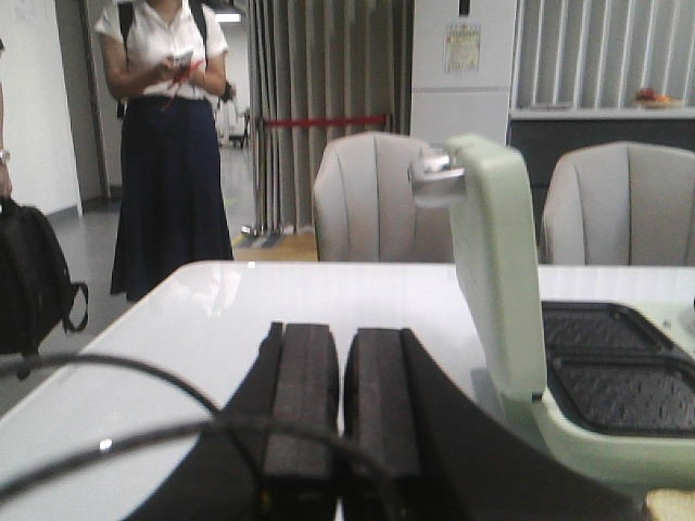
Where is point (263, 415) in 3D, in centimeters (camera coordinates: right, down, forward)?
(-1.3, 2.8, 8.5)

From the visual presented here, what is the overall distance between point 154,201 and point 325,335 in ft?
7.052

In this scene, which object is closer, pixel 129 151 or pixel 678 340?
pixel 678 340

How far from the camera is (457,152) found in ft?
1.441

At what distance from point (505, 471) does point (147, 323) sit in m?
0.682

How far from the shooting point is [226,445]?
0.250ft

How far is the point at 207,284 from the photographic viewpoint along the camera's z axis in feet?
2.708

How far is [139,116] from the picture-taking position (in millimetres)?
2017

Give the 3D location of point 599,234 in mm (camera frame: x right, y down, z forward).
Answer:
(629, -3, 1341)

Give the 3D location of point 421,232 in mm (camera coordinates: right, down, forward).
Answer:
(245, -12, 1771)

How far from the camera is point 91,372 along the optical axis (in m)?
0.565

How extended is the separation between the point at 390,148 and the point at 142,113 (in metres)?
0.953

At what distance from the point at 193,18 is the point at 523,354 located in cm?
200.9

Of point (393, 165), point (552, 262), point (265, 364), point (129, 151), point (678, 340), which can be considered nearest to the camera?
point (265, 364)

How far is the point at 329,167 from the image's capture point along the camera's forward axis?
1694 mm

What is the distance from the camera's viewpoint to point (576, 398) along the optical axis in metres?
0.414

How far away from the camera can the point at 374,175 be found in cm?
178.6

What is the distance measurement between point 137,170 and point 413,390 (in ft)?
7.065

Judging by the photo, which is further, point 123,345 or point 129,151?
point 129,151

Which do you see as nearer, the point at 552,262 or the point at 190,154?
the point at 552,262

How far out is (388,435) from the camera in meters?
0.084

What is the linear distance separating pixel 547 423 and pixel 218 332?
0.408 m

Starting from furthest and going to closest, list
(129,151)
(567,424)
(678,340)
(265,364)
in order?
(129,151)
(678,340)
(567,424)
(265,364)
